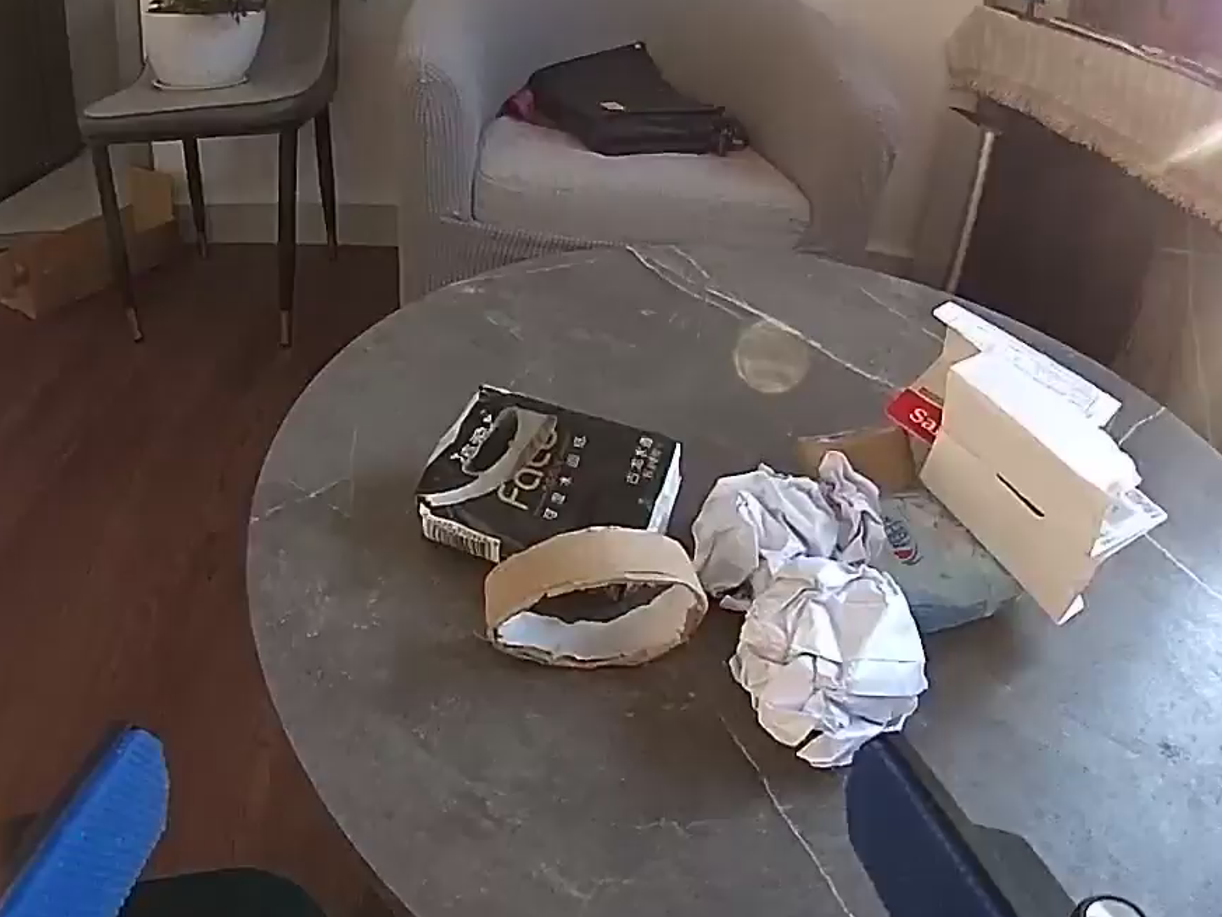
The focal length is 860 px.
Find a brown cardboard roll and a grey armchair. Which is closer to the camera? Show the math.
Brown cardboard roll: at (588, 557), depth ≈ 22.3 cm
Grey armchair: at (487, 192), depth ≈ 110.8 cm
Compare the depths: 22.3 < 110.8
Answer: brown cardboard roll
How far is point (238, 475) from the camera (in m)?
1.152
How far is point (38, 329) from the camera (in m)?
1.502
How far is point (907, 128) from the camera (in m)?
1.545
